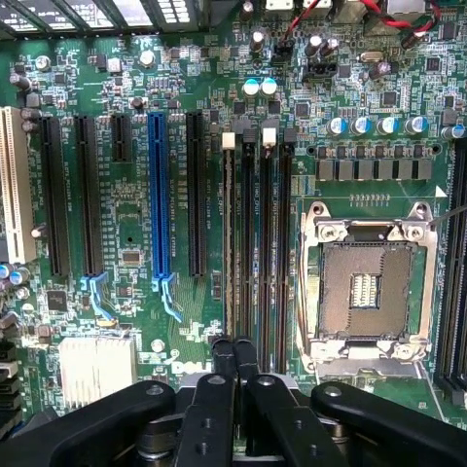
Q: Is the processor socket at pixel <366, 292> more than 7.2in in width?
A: No
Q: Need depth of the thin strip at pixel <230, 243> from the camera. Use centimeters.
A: Approximately 21.8cm
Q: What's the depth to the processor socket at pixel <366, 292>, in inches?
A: Approximately 8.6in
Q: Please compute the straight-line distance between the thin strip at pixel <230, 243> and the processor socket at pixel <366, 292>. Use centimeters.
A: Approximately 8.3cm
